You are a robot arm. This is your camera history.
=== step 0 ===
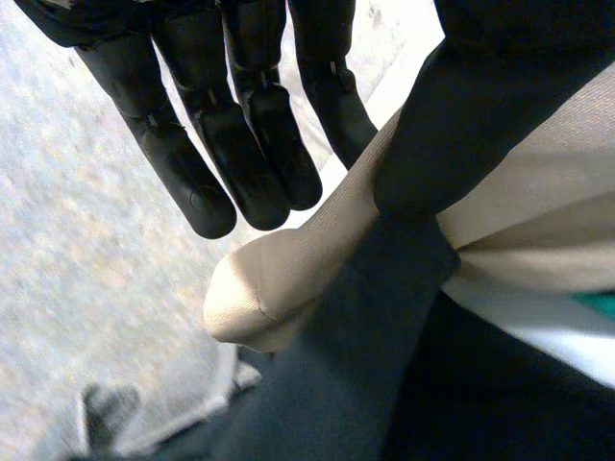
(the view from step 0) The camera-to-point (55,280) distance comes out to 38 centimeters.
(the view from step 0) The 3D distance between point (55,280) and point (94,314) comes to 5 centimeters.
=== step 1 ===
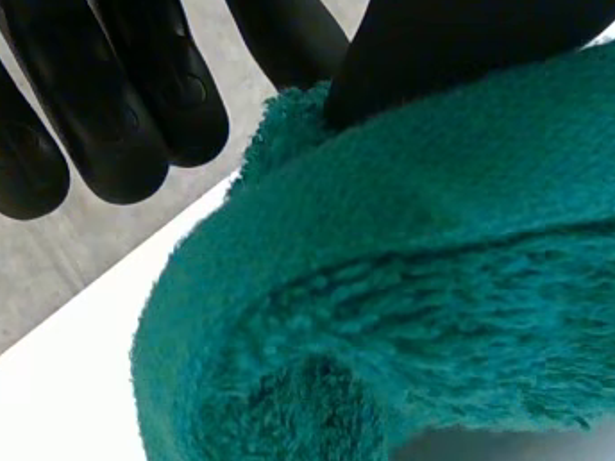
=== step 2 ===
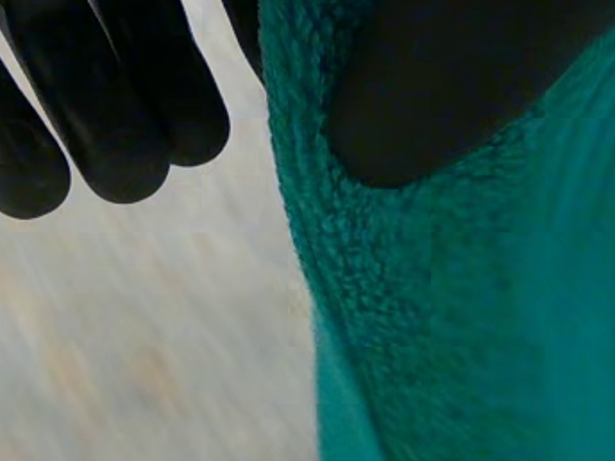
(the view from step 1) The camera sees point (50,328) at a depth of 65 centimeters.
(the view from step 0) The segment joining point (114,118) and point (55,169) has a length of 8 centimeters.
